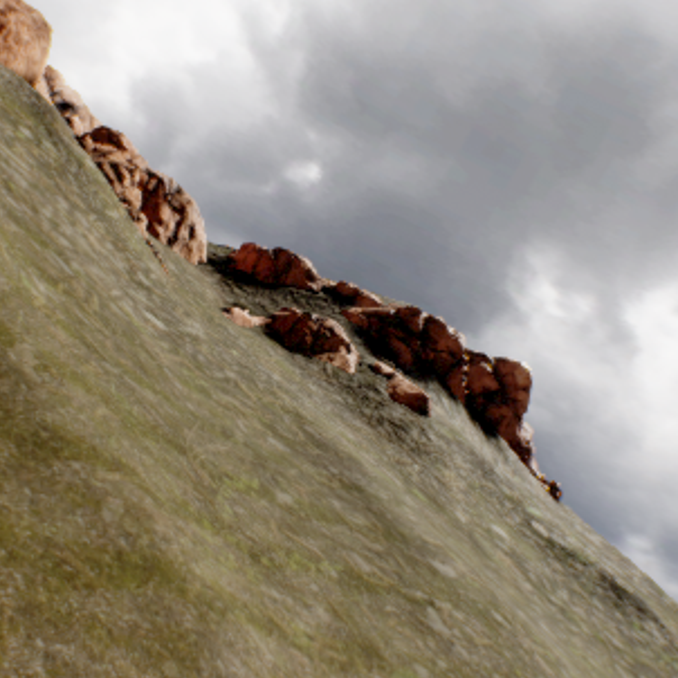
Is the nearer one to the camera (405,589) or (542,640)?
(405,589)

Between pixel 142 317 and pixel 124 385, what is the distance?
31.2 feet

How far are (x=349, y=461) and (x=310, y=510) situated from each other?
26.8 feet

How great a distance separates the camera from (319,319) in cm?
4967

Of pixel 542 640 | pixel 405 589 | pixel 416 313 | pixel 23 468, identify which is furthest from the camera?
pixel 416 313

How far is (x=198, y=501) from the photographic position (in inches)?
666

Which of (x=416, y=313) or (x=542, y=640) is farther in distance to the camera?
(x=416, y=313)

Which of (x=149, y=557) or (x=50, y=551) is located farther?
(x=149, y=557)

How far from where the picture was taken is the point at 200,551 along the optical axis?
1433cm

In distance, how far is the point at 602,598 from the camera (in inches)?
1521

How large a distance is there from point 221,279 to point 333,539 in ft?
122

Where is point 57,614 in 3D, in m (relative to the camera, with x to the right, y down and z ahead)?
(-4.05, 3.93, 10.06)

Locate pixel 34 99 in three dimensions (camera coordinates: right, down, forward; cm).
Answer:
(-1852, -1449, 4213)

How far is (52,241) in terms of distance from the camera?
25638 millimetres

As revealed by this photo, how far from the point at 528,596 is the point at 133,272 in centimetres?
2281

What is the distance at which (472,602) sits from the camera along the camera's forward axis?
22705 mm

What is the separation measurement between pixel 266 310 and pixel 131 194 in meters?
12.9

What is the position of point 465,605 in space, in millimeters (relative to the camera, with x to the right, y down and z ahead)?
(3765, 8071, 22245)

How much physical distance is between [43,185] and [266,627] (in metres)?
24.2

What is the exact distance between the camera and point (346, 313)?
5584 cm

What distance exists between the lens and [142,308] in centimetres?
2999

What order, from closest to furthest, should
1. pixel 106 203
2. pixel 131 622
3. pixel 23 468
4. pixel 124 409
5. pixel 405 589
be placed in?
1. pixel 131 622
2. pixel 23 468
3. pixel 124 409
4. pixel 405 589
5. pixel 106 203

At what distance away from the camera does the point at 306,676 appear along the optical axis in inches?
520
